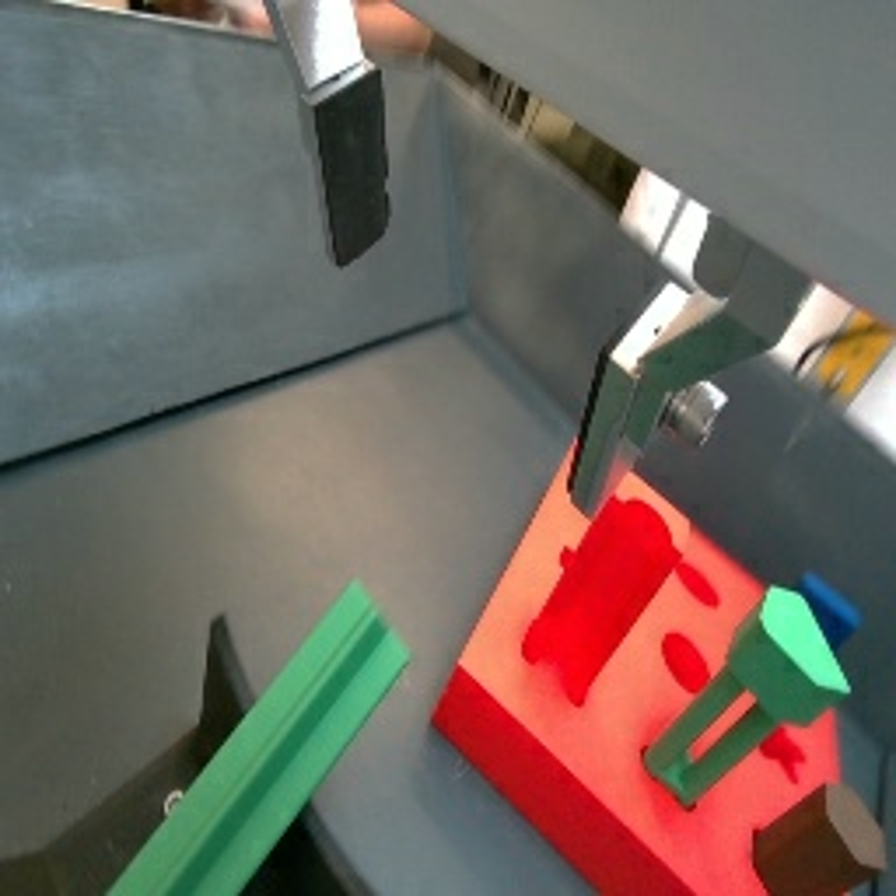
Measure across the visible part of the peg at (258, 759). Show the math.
Actual size ≈ 3.8 cm
Endpoints: (228, 735), (310, 800)
Size in the image = √((310 − 228)² + (800 − 735)²) = 105 px
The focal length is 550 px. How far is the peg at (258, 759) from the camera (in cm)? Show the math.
Depth = focal length × actual size ÷ size in the image = 550 × 3.8 ÷ 105 = 19.9 cm
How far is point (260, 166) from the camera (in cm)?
44.8
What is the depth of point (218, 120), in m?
0.424
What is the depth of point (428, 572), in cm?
39.3
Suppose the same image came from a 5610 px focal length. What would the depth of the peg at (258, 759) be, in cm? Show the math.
Depth = focal length × actual size ÷ size in the image = 5610 × 3.8 ÷ 105 = 203.0 cm
